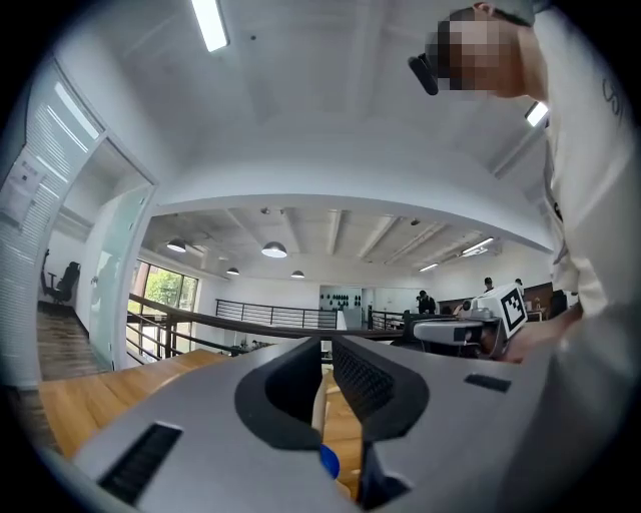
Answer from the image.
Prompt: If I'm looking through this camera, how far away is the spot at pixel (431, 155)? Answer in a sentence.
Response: The spot at pixel (431, 155) sits about 1.59 meters away.

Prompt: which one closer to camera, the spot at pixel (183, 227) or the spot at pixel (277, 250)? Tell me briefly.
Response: the spot at pixel (277, 250)

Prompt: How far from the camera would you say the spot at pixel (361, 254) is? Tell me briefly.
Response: 6.31 meters or so.

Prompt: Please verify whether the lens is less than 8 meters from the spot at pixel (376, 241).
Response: Yes

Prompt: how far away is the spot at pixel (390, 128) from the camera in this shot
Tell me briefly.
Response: Approximately 1.70 meters.

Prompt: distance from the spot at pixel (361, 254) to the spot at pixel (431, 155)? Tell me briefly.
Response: 4.90 meters or so.

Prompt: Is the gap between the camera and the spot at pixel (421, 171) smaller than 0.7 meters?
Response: No

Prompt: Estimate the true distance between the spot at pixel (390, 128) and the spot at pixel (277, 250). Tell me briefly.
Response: Around 2.79 meters, point to point.

